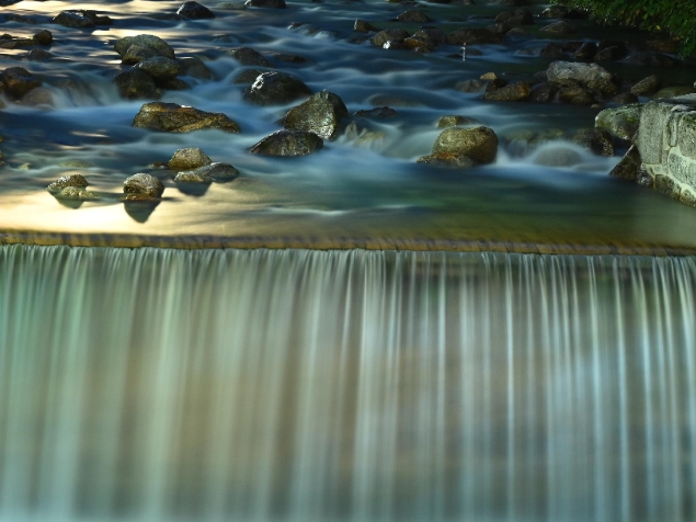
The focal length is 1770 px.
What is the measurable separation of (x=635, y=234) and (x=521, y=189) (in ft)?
7.06

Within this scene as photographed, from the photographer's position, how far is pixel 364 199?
13039mm

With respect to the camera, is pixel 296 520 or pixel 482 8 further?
pixel 482 8

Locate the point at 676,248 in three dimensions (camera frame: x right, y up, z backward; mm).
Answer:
(2006, 78, -11073)

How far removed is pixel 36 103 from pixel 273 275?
6.60 metres

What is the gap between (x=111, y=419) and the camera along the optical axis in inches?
404

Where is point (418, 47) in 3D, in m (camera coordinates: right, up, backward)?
(0.79, 2.42, -20.22)

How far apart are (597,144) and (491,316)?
192 inches

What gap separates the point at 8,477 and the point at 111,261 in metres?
1.40

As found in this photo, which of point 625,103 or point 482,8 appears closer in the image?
point 625,103

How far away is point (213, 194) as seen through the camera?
12899mm

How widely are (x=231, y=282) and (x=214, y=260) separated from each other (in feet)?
0.58

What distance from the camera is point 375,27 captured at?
2159cm

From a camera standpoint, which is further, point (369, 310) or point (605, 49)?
point (605, 49)

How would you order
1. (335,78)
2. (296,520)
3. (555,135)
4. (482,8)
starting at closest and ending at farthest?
1. (296,520)
2. (555,135)
3. (335,78)
4. (482,8)

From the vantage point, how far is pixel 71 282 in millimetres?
10310

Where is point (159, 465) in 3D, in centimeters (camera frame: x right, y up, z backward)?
(-110, -119, -1025)

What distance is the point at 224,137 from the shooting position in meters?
15.5

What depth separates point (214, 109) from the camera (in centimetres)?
1688

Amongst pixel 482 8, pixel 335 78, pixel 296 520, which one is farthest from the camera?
pixel 482 8

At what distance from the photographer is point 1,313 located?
1024cm

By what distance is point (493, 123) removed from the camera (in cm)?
1617

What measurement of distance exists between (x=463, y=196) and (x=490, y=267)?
8.75 feet
